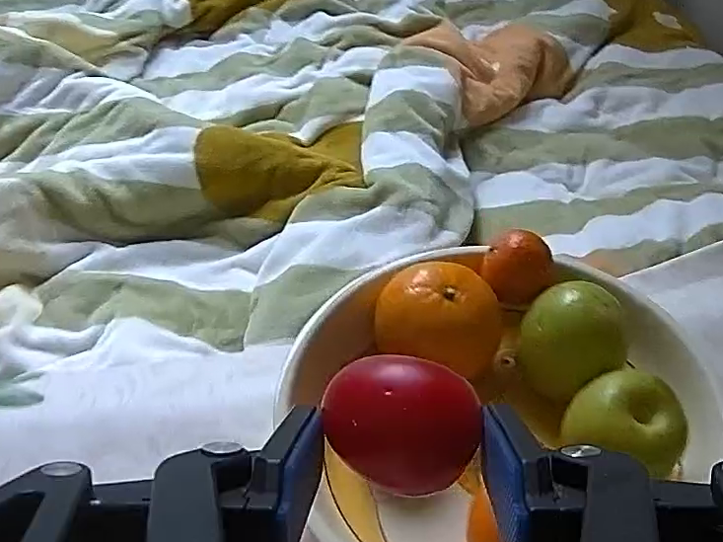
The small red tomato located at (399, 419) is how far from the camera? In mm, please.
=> 138 mm.
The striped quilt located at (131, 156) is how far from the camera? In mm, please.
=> 692 mm.
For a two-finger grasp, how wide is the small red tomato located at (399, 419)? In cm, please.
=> 3.2 cm.
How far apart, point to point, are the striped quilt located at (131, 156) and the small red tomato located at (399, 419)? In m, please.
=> 0.628 m.
